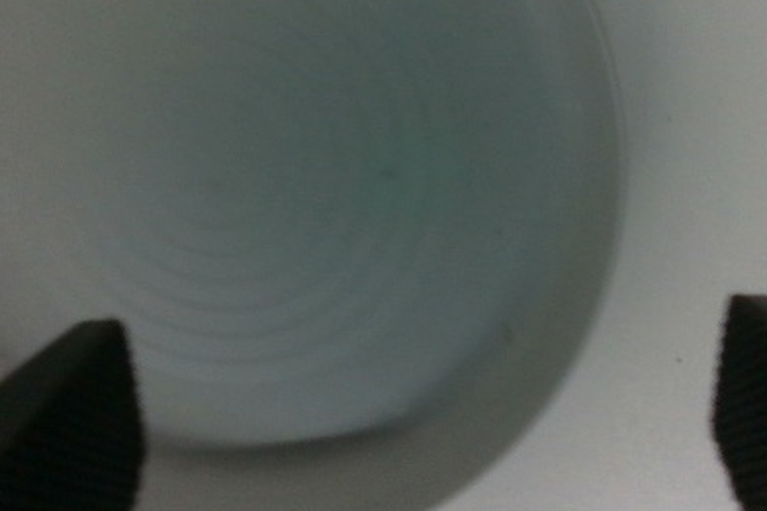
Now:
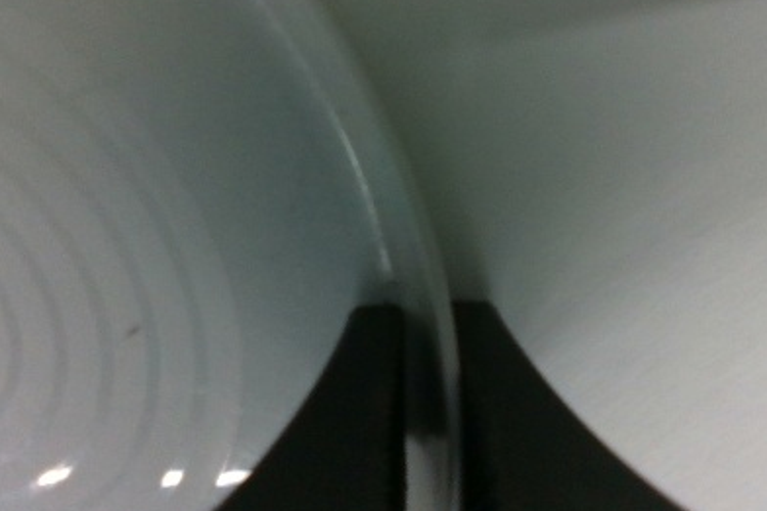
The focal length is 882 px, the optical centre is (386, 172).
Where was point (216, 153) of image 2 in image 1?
[411, 93]
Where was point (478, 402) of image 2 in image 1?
on the gripper
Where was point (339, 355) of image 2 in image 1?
on the gripper
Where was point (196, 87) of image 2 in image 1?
[403, 54]
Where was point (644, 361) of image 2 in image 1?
[661, 224]
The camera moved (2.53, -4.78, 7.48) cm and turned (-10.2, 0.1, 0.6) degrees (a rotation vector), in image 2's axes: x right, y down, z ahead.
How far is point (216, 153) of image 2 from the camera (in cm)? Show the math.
In image 1: (411, 93)
Lens distortion: small
Without the rotation = (411, 93) rotated by (10.2, -0.1, -0.6) degrees = (409, -70)
Disparity in y = -70 - 153 = -223 px
Pixels from centre = -70 - 172 = -242 px
Depth = (focal length · move down - pixels from centre · move ahead) / disparity = (882 · (-4.78) - (-242) · 7.48) / (-223) = (-4215.96 - (-1810.16)) / (-223) = -2405.8 / (-223) = 10.8 cm
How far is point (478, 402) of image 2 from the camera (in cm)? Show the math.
In image 1: it moves with the camera, so can't triangulate
Depth ≈ 9.1 cm
